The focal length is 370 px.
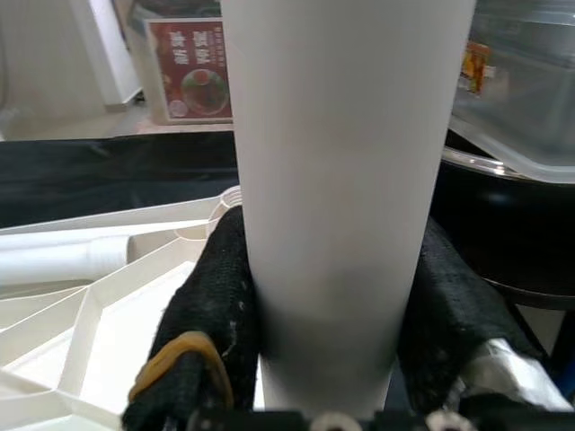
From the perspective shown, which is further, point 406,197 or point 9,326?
point 9,326

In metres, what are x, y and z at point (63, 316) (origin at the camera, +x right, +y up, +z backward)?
(-0.182, -0.088, -0.294)

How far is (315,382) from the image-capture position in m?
0.07

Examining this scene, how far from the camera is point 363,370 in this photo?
0.226 ft

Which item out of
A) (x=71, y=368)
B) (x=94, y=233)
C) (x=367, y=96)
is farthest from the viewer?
(x=94, y=233)

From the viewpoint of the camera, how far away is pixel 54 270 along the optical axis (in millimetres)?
313

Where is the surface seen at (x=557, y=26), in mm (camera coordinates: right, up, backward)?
(224, 151, -302)

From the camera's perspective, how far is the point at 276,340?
6.9cm

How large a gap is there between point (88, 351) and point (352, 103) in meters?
0.30

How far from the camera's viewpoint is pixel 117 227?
1.230ft

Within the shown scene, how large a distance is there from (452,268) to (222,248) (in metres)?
0.04

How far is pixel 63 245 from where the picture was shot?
13.32 inches

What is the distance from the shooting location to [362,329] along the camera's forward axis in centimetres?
6.2

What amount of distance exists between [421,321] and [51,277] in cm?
33.8

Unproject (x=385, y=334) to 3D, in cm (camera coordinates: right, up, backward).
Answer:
(1.8, -2.3, -6.6)

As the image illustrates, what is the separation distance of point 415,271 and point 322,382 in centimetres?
2.8

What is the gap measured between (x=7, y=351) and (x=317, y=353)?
0.996ft

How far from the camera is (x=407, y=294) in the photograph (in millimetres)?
65

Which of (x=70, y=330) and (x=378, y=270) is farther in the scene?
(x=70, y=330)

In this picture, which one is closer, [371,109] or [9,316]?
[371,109]

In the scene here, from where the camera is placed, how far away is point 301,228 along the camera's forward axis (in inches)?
2.14

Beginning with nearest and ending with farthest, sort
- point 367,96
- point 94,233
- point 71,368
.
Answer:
point 367,96 → point 71,368 → point 94,233

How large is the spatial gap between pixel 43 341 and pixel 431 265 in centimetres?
31.6
